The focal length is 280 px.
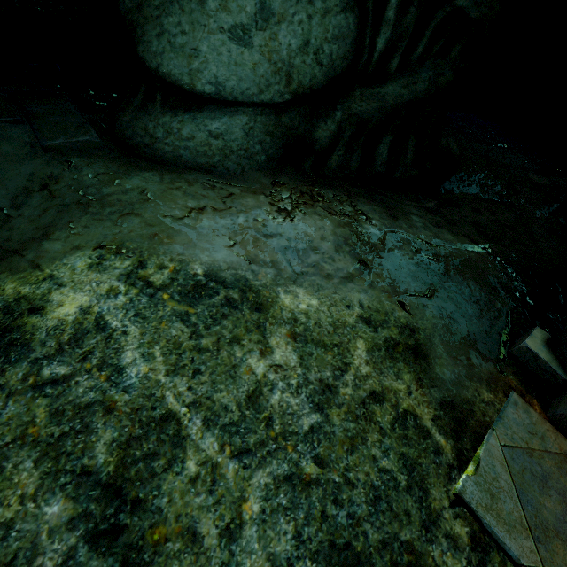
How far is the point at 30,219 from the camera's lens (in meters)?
2.64

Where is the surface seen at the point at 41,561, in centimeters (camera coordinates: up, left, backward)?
(-126, 110, -129)

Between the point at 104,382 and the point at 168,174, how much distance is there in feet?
7.61

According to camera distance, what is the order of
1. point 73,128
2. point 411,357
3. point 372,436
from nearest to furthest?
point 372,436, point 411,357, point 73,128

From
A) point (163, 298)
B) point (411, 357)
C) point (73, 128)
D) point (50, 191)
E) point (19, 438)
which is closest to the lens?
point (19, 438)

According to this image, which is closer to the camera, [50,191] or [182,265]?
[182,265]

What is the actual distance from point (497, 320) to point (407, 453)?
1.84 meters

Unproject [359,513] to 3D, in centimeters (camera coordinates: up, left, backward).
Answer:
(-133, -44, -165)

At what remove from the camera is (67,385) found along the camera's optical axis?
1.70 metres

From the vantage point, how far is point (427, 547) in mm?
1625

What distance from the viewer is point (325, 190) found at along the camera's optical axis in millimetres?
3639

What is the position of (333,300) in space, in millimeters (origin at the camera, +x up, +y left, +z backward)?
(-155, -450, -2549)

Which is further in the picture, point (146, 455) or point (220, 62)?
point (220, 62)

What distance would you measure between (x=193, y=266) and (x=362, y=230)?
6.26 feet

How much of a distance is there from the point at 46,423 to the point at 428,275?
337 cm

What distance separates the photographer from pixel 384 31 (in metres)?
3.20

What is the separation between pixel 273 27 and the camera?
9.09 ft

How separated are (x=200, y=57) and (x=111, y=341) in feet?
9.26

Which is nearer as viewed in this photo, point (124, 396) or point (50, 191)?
point (124, 396)

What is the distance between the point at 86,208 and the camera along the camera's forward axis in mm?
2684

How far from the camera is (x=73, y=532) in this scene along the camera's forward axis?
1.36 metres

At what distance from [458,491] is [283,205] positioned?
9.14 feet

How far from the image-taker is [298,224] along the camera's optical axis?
295 cm
